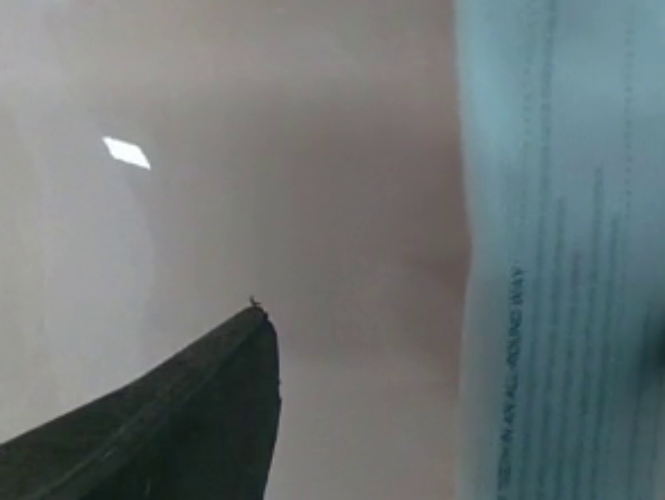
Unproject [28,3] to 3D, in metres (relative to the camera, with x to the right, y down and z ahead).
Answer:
(-0.052, -0.043, 0.179)

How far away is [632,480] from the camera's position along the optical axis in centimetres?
14.9

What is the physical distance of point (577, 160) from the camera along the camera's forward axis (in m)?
0.138

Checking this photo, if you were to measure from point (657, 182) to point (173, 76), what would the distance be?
8.5 cm

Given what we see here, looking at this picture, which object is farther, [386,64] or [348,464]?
[348,464]

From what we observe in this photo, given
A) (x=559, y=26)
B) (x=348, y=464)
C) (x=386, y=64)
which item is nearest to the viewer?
(x=559, y=26)

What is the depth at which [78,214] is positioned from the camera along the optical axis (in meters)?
0.188

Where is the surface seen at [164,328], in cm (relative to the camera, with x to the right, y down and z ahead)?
(-3.0, 1.4, 19.0)

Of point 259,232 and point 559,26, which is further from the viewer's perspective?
point 259,232

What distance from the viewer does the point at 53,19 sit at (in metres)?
0.178

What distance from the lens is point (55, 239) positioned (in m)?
0.191

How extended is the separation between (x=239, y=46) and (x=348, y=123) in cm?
2.3

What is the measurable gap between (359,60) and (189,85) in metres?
0.031

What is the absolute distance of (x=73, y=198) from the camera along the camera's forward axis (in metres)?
0.187

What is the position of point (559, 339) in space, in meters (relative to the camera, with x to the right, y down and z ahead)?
(0.034, 0.013, 0.144)

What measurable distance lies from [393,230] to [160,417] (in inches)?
2.92

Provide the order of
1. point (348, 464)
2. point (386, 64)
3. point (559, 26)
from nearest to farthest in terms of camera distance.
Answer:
point (559, 26), point (386, 64), point (348, 464)

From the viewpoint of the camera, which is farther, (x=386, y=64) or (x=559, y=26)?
(x=386, y=64)

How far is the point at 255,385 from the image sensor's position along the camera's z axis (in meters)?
0.138

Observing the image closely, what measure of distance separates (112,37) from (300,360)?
0.065 metres

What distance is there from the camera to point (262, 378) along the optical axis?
14.2 cm

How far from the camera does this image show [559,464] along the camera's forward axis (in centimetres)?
14.8

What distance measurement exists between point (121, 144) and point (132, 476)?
9.9 cm
